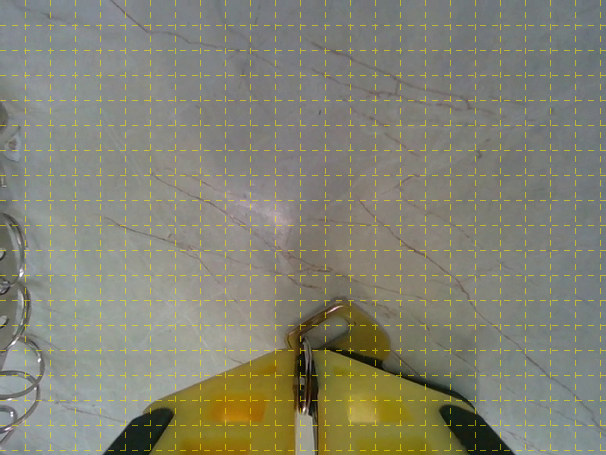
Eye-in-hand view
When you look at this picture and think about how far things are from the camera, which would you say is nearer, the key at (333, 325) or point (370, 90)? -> point (370, 90)
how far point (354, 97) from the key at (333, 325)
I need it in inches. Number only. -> 2.1
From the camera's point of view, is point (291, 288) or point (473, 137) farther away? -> point (291, 288)
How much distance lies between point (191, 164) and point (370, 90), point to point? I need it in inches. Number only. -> 1.7
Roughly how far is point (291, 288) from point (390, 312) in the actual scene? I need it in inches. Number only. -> 1.0
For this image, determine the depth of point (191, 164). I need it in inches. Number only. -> 3.4
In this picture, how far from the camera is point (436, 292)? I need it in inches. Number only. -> 3.2
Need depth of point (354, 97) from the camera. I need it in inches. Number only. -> 2.8
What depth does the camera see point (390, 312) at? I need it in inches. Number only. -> 3.4
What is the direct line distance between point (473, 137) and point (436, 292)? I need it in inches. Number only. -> 1.3
